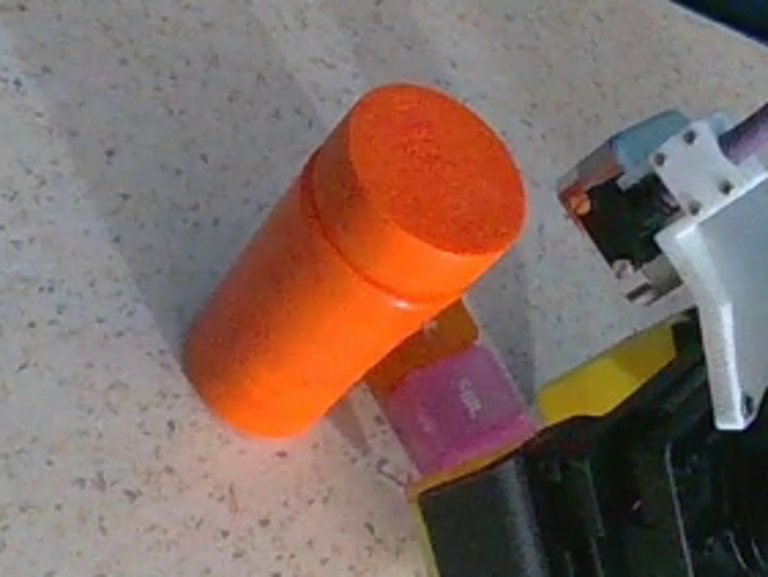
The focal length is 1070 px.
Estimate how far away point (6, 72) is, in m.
0.35
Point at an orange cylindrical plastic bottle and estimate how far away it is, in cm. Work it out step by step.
Location: (408, 200)
Edges: (281, 199), (411, 329)
Size in the image = √((411 − 281)² + (329 − 199)²) = 184 px
Physical size ≈ 4.6 cm
Distance from the camera = focal length × physical size / size in the image = 1070 × 4.6 / 184 = 26.8 cm
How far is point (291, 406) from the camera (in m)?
0.31
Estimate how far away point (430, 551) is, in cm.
29.9
